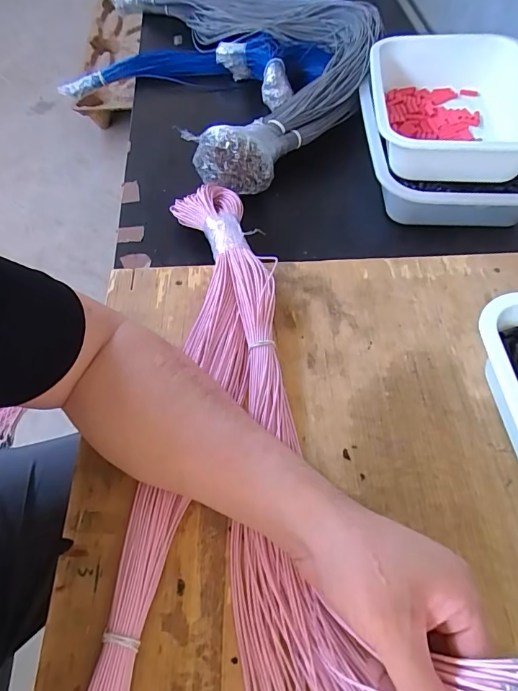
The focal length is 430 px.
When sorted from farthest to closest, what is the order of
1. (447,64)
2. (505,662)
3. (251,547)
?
1. (447,64)
2. (251,547)
3. (505,662)

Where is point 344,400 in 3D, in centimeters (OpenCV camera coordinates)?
(8.2, 5.2, 42.4)

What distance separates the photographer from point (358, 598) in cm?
26.1

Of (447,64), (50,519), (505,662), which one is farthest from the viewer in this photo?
(447,64)

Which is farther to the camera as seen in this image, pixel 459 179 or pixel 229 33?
pixel 229 33

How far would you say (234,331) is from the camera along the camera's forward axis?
44.3cm

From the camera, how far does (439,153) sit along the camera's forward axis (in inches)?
19.42

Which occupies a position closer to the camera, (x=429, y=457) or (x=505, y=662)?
(x=505, y=662)

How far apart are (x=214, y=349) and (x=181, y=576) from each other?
19.7cm

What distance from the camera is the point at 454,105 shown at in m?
0.641

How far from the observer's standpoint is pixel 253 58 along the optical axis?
718mm

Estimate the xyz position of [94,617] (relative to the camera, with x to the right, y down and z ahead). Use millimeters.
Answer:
(-125, 204, 337)

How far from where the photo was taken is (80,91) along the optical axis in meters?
0.763

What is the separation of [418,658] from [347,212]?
61.1 centimetres

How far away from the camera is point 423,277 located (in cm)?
49.7

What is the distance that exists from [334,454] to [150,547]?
173mm

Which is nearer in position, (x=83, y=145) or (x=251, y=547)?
(x=251, y=547)

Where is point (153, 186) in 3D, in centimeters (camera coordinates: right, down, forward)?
(-16.7, -25.3, 65.1)

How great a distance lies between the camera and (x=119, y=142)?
1.471m

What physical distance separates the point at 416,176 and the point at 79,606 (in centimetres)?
57.9

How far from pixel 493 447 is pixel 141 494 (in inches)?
12.25

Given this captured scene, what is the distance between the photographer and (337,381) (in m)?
0.434

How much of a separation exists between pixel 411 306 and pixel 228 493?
0.292 meters
